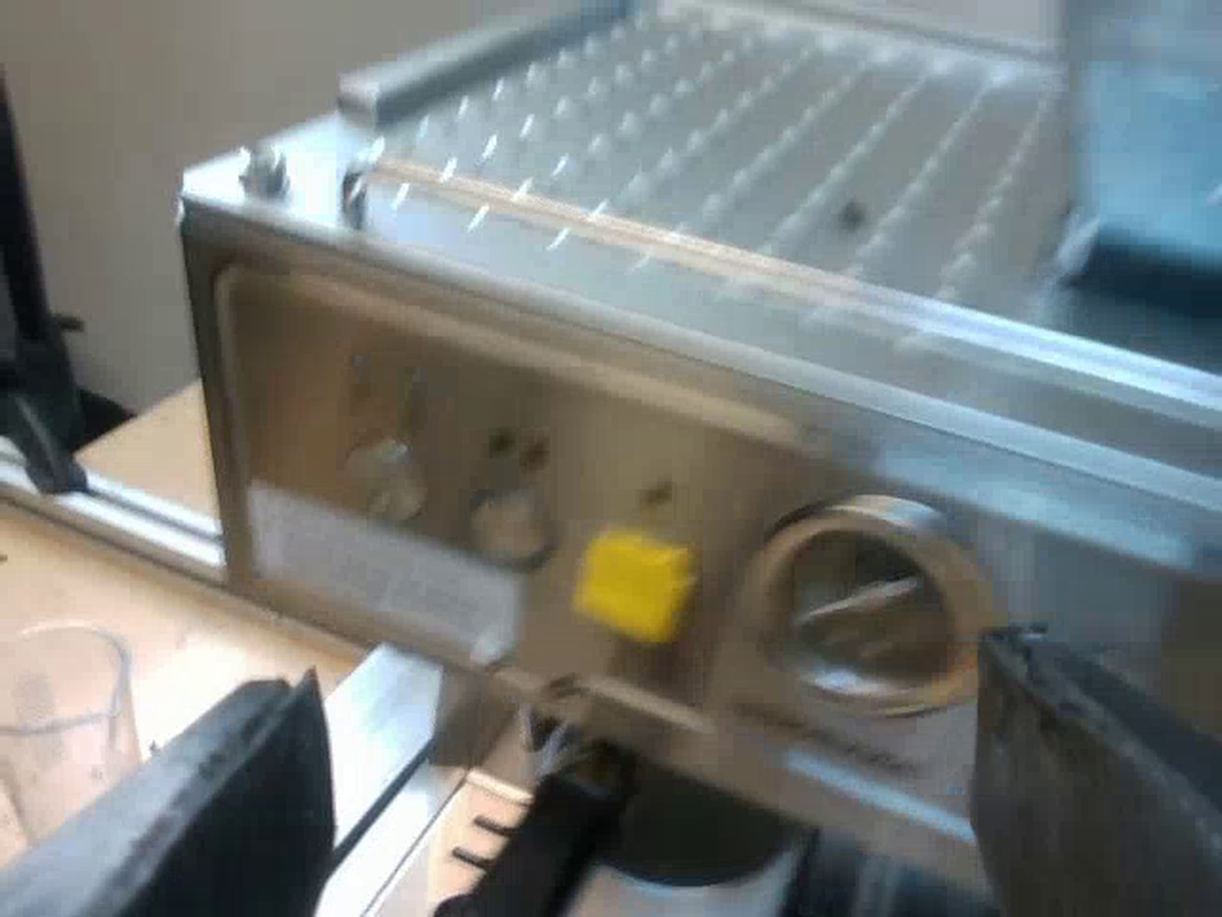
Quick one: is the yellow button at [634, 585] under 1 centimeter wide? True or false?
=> false
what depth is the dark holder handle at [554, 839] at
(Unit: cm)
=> Somewhere near 29.1 centimeters.
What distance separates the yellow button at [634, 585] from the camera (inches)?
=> Estimated at 9.3 inches.
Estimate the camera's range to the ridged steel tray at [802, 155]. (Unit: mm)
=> That's 306 millimeters.
